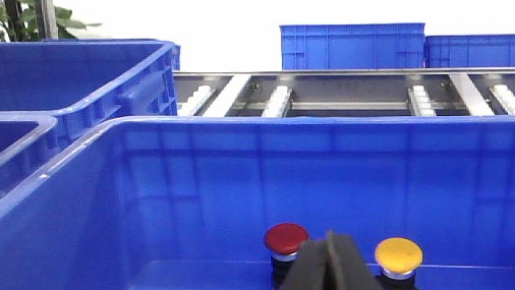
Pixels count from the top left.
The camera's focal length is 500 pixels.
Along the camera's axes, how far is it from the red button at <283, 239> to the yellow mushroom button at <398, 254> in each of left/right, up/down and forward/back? Right by 9.3 centimeters, down by 0.7 centimeters, back by 2.3 centimeters
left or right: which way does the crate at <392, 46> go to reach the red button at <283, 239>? Left
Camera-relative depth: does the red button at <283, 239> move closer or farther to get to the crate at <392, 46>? Farther
